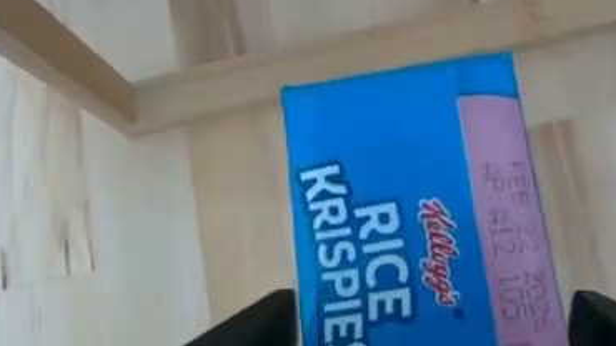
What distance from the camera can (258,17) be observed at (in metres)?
0.261

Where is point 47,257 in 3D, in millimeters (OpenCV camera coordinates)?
(-110, 37, 243)

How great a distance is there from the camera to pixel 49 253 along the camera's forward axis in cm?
24.3

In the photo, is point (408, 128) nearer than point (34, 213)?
Yes

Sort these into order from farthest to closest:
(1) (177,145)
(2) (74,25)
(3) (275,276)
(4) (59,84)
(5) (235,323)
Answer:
1. (2) (74,25)
2. (1) (177,145)
3. (3) (275,276)
4. (4) (59,84)
5. (5) (235,323)

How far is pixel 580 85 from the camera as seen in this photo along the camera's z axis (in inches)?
8.65

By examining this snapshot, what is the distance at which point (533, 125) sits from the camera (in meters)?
0.219

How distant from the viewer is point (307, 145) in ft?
0.321

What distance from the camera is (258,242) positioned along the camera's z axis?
0.226m

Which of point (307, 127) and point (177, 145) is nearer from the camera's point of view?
point (307, 127)

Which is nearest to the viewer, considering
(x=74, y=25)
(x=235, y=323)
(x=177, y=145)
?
(x=235, y=323)

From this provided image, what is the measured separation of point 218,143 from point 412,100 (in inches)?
6.13

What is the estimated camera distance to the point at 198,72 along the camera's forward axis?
0.812ft

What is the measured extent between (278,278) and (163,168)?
0.071 metres

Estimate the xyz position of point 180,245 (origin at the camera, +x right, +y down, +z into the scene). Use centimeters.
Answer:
(-5.3, 3.1, 23.3)

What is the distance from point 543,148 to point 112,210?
0.186 meters

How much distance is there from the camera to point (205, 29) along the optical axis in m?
0.264

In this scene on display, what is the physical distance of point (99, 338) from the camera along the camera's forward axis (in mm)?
227

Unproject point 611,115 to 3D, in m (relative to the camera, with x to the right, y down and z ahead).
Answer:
(0.129, -0.025, 0.213)

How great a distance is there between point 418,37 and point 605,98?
84 millimetres

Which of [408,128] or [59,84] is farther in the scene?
[59,84]

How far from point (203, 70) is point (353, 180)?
167 millimetres

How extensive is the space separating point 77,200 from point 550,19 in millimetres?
219
